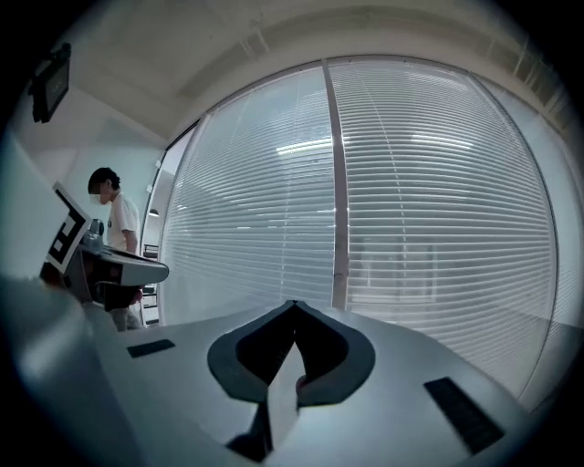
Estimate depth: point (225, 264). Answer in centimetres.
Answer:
about 48.2 cm
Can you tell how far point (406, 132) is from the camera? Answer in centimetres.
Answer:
about 32.0 cm
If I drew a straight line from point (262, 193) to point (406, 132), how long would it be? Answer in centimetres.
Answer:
about 54.6 cm
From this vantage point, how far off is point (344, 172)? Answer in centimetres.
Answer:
about 36.1 cm
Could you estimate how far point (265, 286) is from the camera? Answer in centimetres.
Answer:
about 40.7 cm
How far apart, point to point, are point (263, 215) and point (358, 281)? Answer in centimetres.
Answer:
about 34.8 cm
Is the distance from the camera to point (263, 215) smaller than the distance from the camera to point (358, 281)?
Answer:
nope
